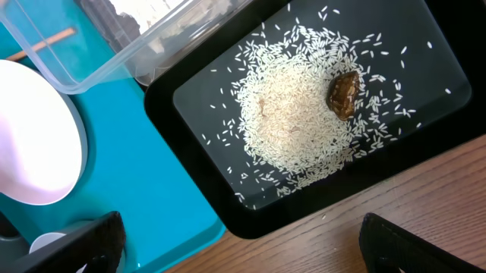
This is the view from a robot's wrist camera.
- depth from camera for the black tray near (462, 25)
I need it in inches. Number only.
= 7.7
